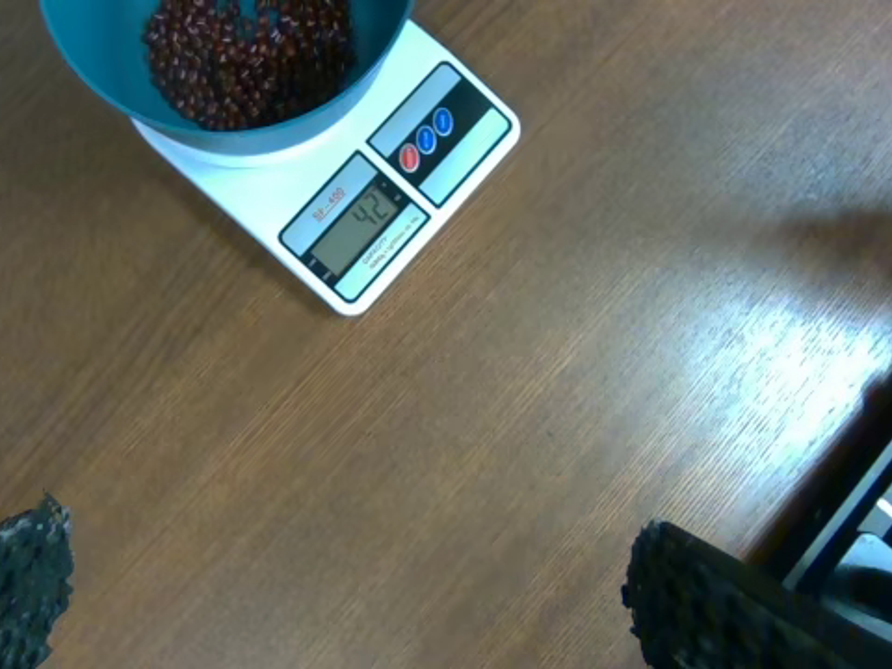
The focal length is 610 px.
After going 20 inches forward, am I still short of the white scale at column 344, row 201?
Nope.

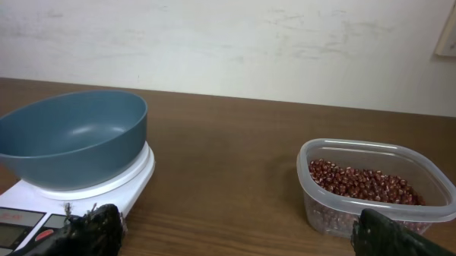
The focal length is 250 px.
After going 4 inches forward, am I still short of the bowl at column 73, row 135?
Yep.

